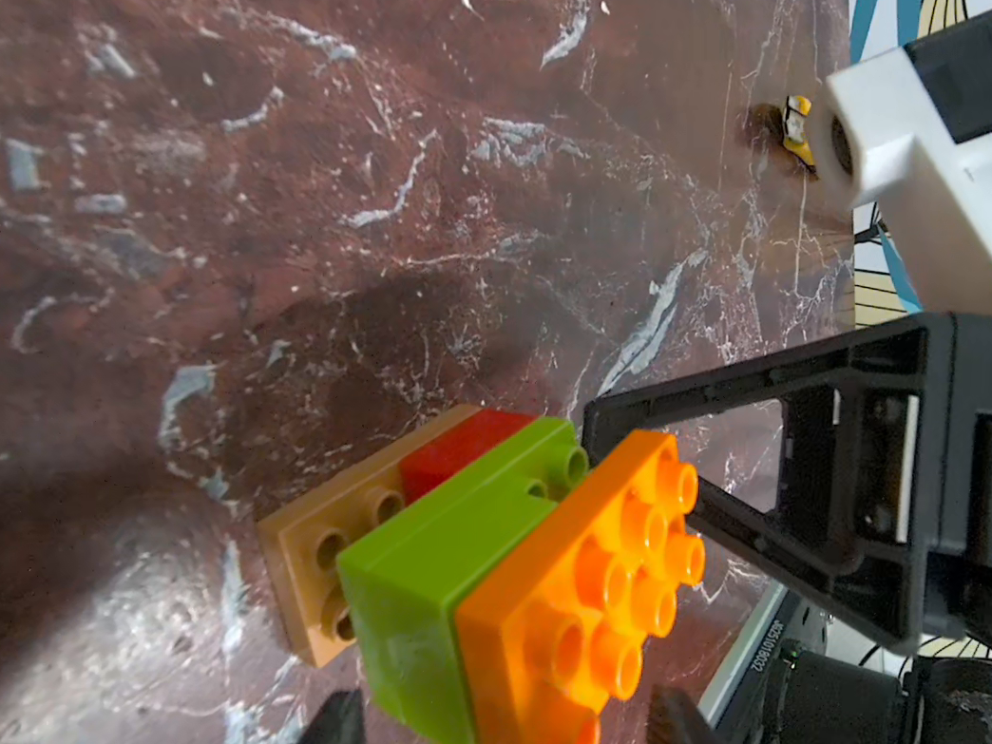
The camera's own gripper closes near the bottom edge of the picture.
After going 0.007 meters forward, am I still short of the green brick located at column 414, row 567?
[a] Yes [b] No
[a] Yes
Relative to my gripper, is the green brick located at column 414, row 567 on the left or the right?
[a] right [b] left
[b] left
